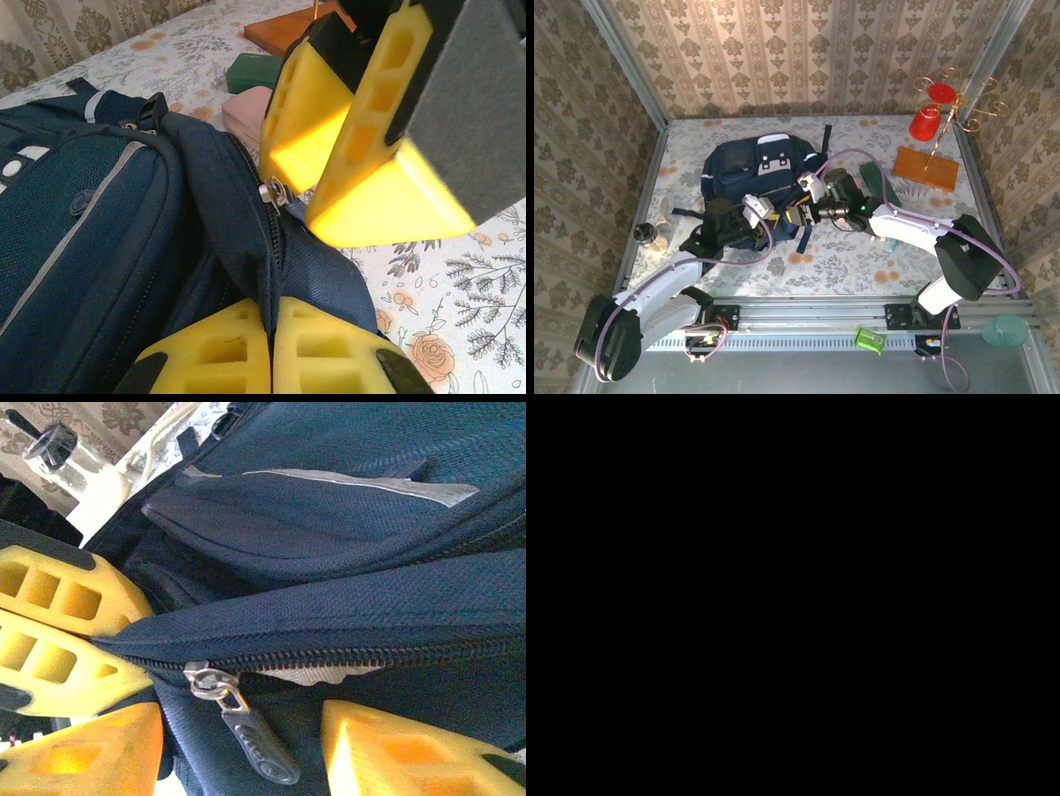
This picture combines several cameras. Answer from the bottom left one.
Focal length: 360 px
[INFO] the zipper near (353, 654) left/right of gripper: Right.
